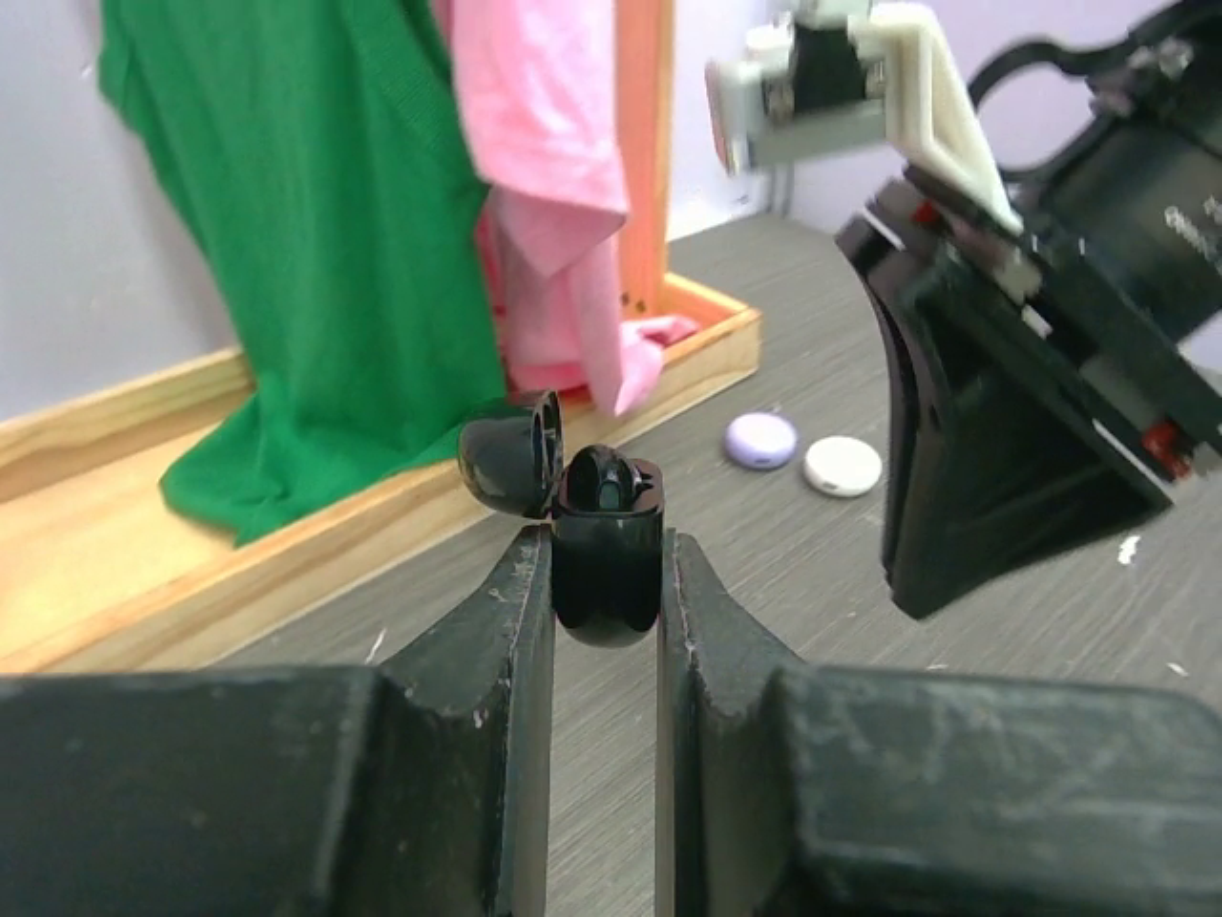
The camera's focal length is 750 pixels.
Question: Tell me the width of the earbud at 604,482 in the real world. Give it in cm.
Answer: 1.3 centimeters

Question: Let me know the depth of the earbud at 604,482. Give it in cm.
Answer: 12.9 centimeters

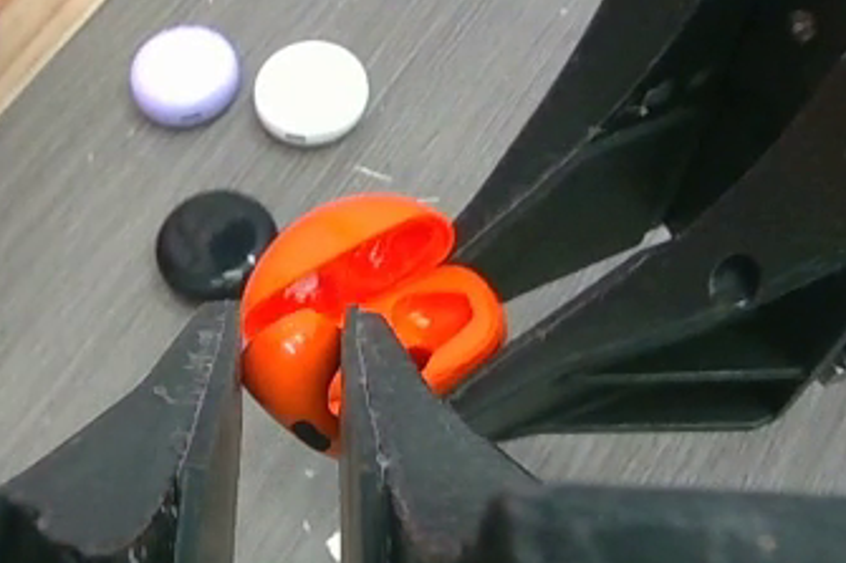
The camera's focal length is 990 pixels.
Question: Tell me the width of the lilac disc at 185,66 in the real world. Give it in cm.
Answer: 4.8 centimeters

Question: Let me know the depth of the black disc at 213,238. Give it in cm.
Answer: 38.5 centimeters

